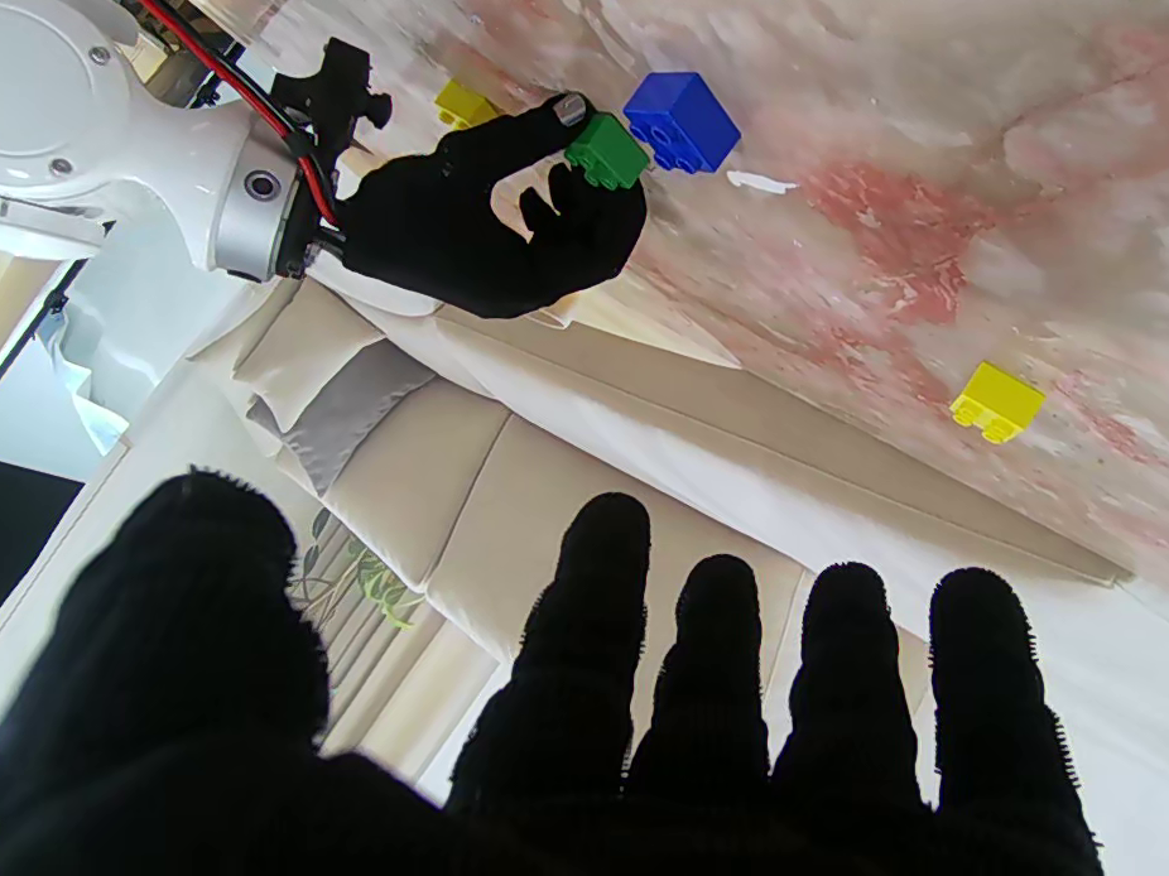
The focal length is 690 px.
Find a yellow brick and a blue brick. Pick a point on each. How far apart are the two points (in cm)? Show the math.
Yellow brick: pixel (1000, 404), depth ≈ 31.7 cm
Blue brick: pixel (676, 114), depth ≈ 24.6 cm
Difference across the image ≈ 18.1 cm
Depth difference = 31.7 - 24.6 = 7.1 cm
Straight-line distance = sqrt(difference across the image^2 + depth difference^2) = sqrt(18.1^2 + 7.1^2) = 19.4 cm
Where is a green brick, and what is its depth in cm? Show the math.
Position in the image: (607, 154)
Edge pixels: (584, 132), (634, 182)
Size in the image = sqrt((634 - 584)^2 + (182 - 132)^2) = 71 px
Real size ≈ 3.3 cm
Depth = focal length * real size / size in the image = 690 * 3.3 / 71 = 32.1 cm
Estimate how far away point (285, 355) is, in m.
1.001
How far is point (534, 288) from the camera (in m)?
0.350
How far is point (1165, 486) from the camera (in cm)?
32.1
